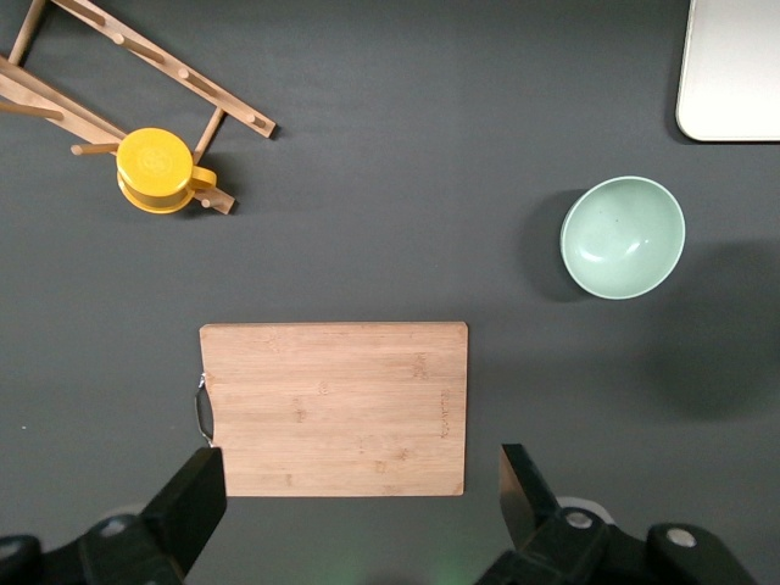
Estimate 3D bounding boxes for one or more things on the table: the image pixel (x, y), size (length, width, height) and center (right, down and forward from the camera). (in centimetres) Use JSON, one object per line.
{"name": "light green bowl", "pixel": [624, 235], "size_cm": [13.3, 12.1, 5.0], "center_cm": [26.1, -6.3, 54.0]}

